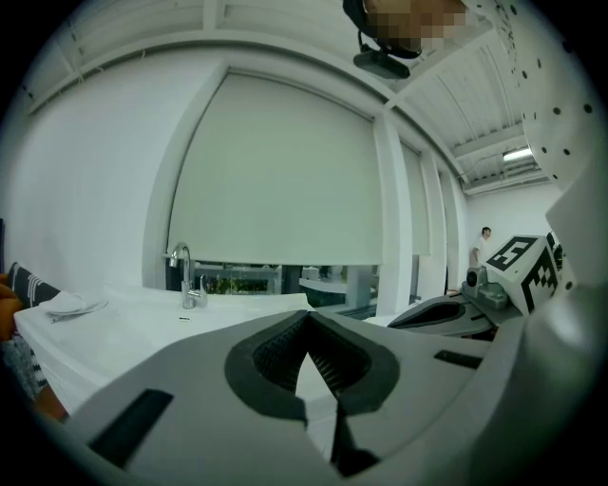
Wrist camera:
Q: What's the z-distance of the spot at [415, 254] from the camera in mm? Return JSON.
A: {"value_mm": 1387}
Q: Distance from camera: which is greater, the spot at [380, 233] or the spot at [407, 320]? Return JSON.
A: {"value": "spot at [380, 233]"}
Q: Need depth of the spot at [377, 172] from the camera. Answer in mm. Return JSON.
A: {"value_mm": 1172}
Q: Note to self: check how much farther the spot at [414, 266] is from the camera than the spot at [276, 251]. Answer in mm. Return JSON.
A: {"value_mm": 852}
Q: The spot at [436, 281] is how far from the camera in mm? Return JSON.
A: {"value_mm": 1425}
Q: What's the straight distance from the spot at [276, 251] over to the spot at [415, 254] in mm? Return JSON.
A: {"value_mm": 1523}
